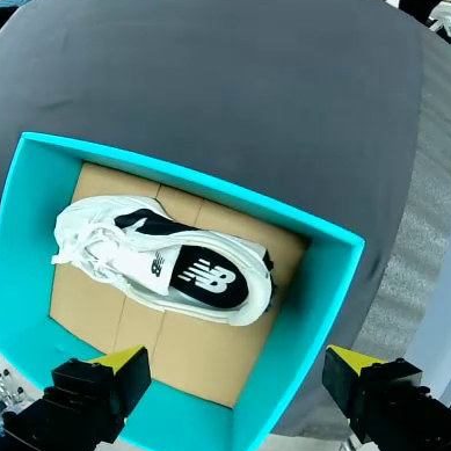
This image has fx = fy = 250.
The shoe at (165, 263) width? around 3.4 in
